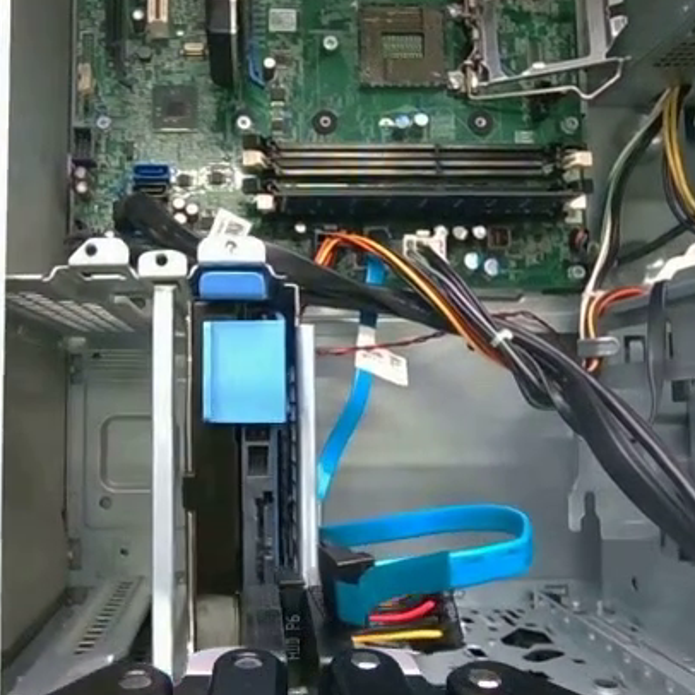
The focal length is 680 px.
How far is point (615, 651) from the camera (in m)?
0.246
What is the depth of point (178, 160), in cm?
32.1
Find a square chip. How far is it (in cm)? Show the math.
Location: (173, 100)
Opposite edges: (175, 86), (175, 130)
Size in the image = 130 − 86 = 44 px
True size ≈ 2.2 cm
Depth = focal length × true size ÷ size in the image = 680 × 2.2 ÷ 44 = 34.0 cm
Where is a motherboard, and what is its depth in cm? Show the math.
Location: (279, 83)
Opposite edges: (72, 115), (581, 115)
Size in the image = 581 − 72 = 509 px
True size ≈ 24.4 cm
Depth = focal length × true size ÷ size in the image = 680 × 24.4 ÷ 509 = 32.6 cm
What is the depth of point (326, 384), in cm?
32.1
